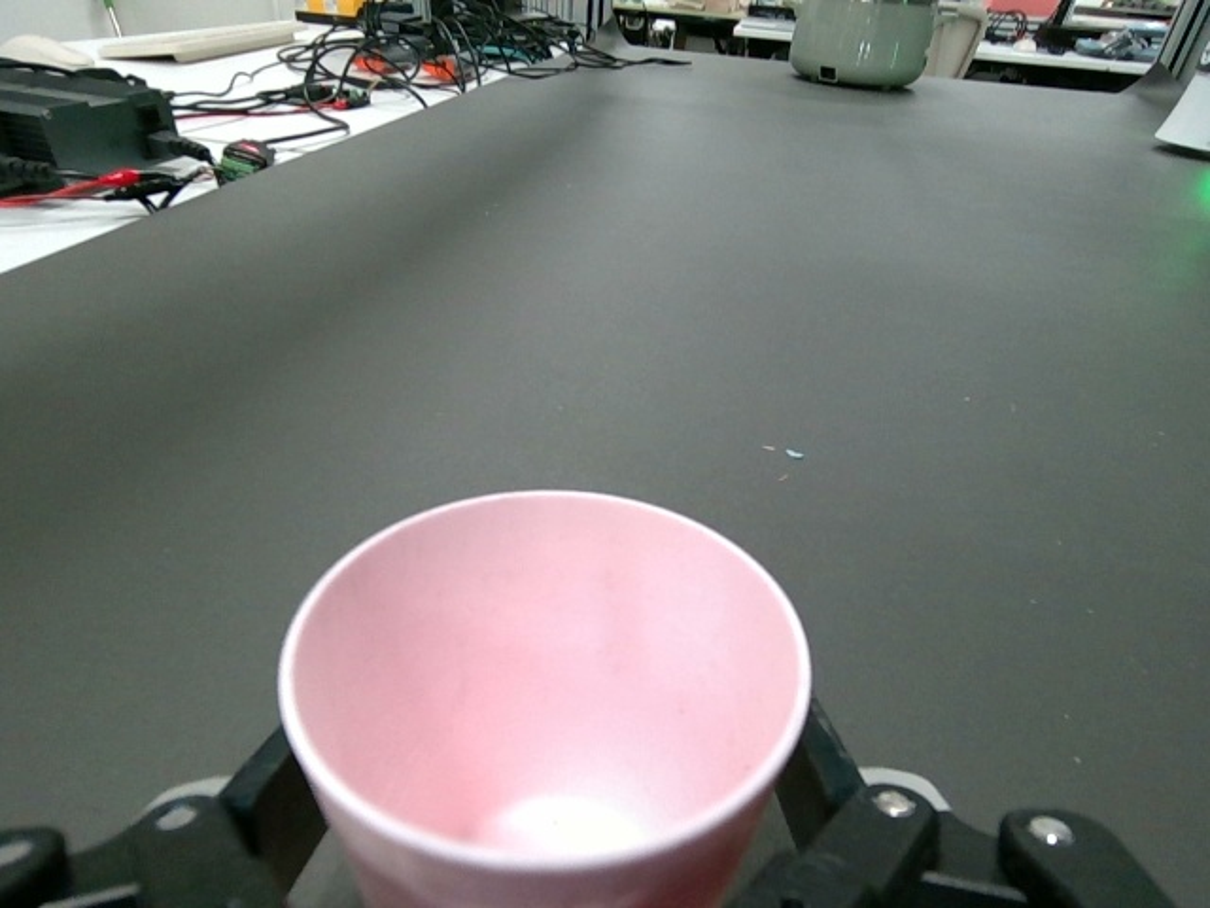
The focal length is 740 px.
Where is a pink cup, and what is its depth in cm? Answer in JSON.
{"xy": [543, 691], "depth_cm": 16.0}
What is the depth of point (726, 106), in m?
1.003
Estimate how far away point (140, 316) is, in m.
0.364
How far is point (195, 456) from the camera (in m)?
0.272
